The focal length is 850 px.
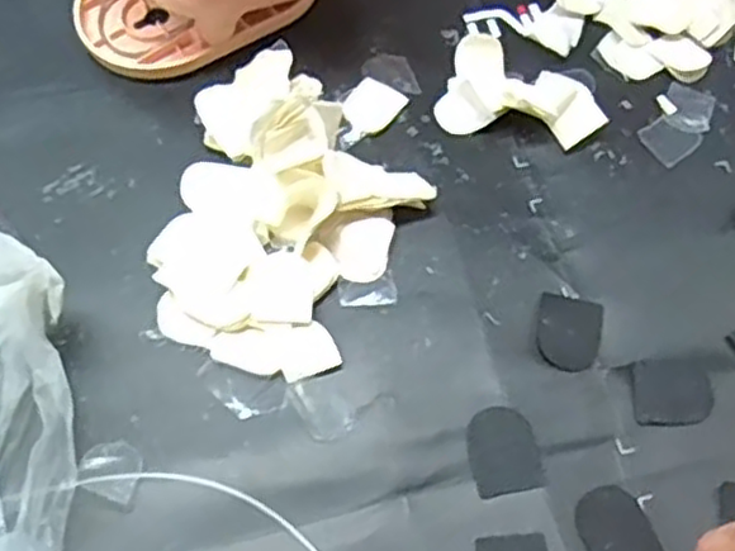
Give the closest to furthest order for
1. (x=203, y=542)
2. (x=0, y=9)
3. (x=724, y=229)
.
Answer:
(x=203, y=542) < (x=724, y=229) < (x=0, y=9)

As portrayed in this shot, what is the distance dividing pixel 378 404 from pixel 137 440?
0.097m

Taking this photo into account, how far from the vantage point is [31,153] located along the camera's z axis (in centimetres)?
39.4

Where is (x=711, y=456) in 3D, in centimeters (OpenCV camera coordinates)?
(14.2, 7.5, 34.5)

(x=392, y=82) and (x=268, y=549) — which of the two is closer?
(x=268, y=549)

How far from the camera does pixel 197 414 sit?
34.4 cm

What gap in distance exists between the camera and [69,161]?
0.394 metres

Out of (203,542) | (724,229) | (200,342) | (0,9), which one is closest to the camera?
(203,542)

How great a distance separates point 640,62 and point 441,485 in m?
0.240

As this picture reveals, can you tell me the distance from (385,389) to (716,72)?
24.3 cm

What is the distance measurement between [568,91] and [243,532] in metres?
0.247

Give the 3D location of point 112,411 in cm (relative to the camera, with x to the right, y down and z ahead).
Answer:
(-10.3, 5.5, 34.4)

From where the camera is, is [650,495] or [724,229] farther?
[724,229]

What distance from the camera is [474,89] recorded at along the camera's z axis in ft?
1.345

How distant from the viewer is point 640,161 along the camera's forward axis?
0.406 meters

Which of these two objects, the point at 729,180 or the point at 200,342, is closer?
the point at 200,342

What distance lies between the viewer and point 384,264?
371mm

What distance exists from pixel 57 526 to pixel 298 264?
0.448ft

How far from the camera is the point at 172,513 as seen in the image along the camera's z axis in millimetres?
326

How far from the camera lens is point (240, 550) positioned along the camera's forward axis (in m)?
0.323

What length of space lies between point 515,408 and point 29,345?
0.193m

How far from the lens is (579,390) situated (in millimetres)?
355

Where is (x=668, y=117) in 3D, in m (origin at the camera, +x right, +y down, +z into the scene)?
(0.149, -0.079, 0.417)
